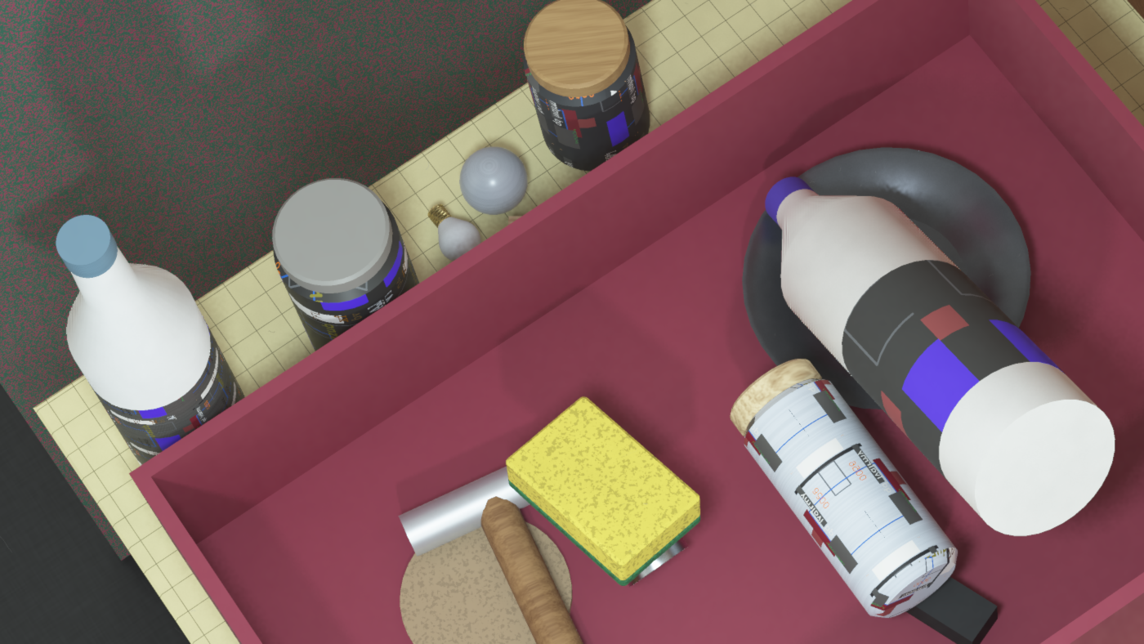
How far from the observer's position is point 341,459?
221.6cm

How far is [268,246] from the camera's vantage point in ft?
9.031

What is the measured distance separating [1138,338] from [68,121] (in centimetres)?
74.7

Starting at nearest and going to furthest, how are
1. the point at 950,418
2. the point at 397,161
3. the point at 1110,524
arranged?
the point at 950,418
the point at 1110,524
the point at 397,161

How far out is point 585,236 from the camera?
2185 millimetres

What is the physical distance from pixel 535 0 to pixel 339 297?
63.5cm

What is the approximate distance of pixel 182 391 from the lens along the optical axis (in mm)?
2079

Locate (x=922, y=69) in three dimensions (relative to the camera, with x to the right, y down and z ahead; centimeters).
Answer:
(22.0, -15.8, 227.5)

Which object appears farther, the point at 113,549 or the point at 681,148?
the point at 113,549

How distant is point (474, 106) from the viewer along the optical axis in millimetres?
2773

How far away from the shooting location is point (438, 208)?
2.260 m

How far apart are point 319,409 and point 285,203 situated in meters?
0.127

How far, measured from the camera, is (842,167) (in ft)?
7.324

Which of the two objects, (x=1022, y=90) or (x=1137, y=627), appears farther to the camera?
(x=1022, y=90)

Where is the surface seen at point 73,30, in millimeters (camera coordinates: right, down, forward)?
(-326, -191, 2371)

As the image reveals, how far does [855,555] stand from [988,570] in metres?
0.109

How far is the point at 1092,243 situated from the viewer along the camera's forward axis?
2.214 meters

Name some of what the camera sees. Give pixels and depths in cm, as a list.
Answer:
- ball (493, 181): 223.8 cm
- block (957, 613): 210.6 cm
